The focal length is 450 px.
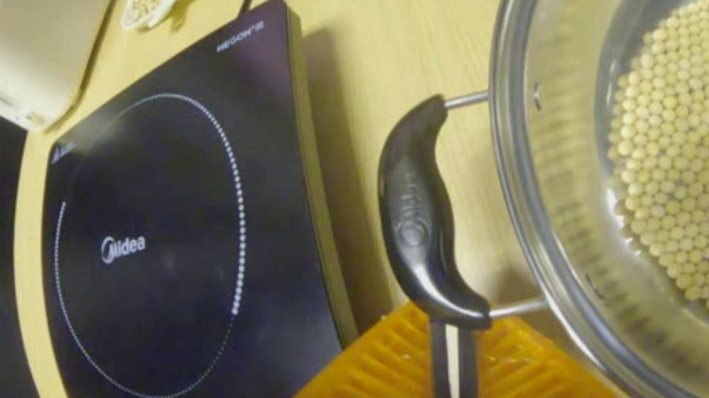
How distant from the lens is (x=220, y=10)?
0.34m

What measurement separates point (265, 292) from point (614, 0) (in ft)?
0.70

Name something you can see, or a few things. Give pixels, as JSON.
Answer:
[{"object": "flat black glass induction cooktop", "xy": [168, 245]}]

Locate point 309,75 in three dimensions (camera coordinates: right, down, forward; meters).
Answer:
(-0.030, -0.088, 0.271)

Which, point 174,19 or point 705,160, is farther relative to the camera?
point 174,19

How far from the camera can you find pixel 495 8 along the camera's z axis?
21.5cm

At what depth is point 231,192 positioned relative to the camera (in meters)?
0.20

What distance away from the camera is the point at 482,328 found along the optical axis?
0.394 ft

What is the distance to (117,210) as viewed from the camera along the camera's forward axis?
24.4 centimetres

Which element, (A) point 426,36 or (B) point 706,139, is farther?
(A) point 426,36

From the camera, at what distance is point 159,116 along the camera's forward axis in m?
0.24

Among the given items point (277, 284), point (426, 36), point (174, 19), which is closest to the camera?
point (277, 284)

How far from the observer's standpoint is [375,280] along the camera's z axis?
21.8 centimetres

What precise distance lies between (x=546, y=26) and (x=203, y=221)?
0.594 feet

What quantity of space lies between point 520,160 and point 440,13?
155 millimetres

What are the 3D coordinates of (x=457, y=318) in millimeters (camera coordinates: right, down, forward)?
(27, 40, 120)

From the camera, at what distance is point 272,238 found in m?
0.19
